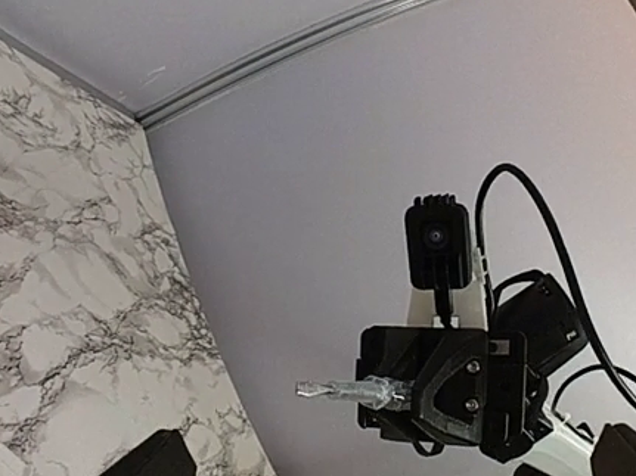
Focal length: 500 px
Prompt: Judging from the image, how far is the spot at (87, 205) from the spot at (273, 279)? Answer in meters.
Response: 0.338 m

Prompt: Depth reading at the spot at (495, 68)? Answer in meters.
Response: 0.782 m

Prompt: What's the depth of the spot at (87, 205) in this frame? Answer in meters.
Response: 0.584 m

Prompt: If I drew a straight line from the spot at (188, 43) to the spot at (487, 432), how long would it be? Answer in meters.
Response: 0.706 m

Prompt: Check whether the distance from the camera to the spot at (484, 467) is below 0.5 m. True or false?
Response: false

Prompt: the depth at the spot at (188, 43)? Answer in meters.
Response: 0.736 m

